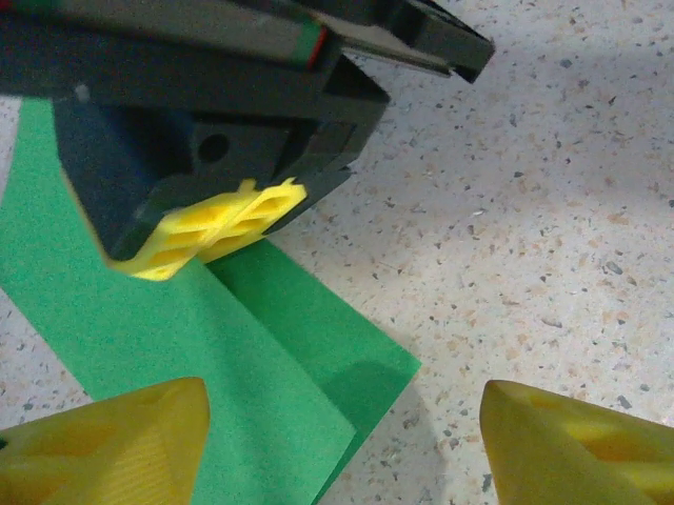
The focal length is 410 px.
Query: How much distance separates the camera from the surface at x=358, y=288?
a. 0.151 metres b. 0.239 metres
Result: a
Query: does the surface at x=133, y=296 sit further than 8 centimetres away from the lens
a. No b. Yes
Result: b
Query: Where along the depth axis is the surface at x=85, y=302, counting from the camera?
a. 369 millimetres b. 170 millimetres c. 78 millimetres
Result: b
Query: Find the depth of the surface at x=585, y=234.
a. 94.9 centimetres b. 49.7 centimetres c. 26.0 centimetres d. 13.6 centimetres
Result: d
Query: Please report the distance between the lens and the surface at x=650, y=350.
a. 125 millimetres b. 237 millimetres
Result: a
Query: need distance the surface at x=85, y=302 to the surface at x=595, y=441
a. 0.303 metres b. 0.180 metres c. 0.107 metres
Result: b
